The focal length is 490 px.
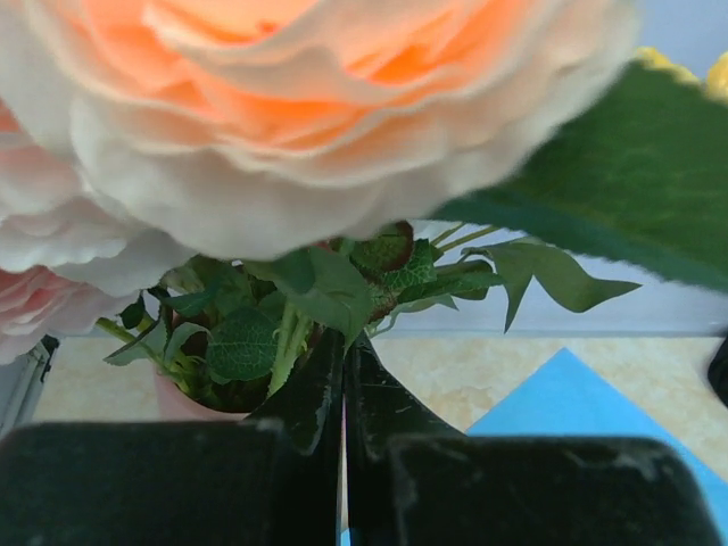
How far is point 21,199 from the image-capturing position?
6.6cm

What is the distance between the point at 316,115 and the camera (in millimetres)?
60

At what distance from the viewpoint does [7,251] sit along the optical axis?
2.83 inches

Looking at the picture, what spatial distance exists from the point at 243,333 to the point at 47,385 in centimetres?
41.4

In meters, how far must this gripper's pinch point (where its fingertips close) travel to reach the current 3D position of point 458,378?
0.44

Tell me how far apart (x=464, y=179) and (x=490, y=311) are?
1.819 ft

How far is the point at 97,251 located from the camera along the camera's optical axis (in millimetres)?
75

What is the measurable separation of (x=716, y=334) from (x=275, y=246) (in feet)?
2.52

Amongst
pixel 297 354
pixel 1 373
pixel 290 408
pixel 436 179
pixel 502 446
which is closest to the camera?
pixel 502 446

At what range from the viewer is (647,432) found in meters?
0.55

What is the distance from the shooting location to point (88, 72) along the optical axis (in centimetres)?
5.6

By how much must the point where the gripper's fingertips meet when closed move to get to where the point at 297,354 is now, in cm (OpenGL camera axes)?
(-2.0, -1.2, -3.7)

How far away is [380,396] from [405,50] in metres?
0.06

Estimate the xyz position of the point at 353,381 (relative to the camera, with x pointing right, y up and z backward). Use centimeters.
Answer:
(-0.2, -2.2, -9.9)

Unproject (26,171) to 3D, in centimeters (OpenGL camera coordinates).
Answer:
(-4.7, 1.4, -6.6)

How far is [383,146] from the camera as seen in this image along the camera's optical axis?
61mm

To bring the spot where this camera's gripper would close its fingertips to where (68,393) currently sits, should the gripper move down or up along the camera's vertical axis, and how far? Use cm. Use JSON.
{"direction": "down", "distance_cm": 10.4}

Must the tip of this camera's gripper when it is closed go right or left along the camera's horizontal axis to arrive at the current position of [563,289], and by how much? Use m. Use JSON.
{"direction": "right", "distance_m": 0.090}

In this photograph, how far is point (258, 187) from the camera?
61mm

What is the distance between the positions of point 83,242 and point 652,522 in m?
0.08

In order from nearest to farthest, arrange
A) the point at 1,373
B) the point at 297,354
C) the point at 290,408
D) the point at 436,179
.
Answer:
the point at 436,179 → the point at 290,408 → the point at 297,354 → the point at 1,373

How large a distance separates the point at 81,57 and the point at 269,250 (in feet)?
0.10

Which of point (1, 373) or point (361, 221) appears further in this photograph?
point (1, 373)

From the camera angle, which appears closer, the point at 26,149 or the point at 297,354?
the point at 26,149

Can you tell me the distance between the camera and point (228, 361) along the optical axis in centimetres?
20.8

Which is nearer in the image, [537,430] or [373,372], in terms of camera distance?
[373,372]

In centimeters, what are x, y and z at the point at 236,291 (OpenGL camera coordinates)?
(-5.5, -0.8, -20.8)
